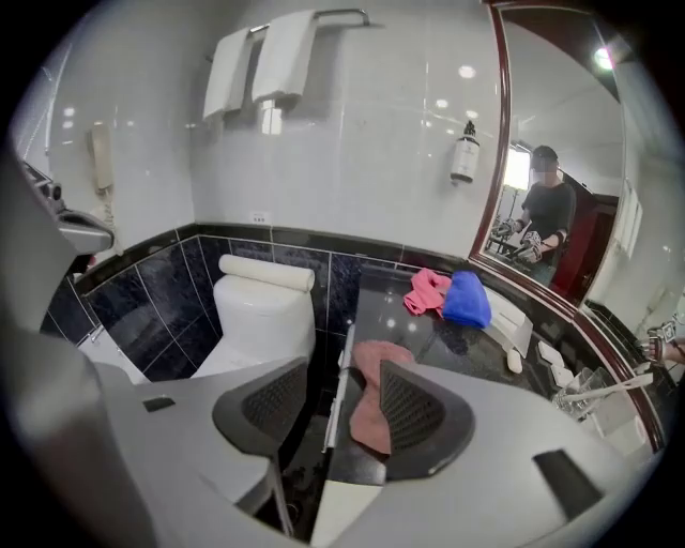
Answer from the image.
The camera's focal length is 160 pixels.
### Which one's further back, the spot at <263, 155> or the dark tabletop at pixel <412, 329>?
The spot at <263, 155>.

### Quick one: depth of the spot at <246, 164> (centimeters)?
Approximately 44.0 cm.

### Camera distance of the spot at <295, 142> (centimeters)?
Approximately 39.2 cm.

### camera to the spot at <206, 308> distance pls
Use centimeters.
Approximately 73.5 cm.

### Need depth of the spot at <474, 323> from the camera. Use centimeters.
Approximately 27.6 cm.

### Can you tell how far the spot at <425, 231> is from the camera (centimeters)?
Approximately 45.8 cm.

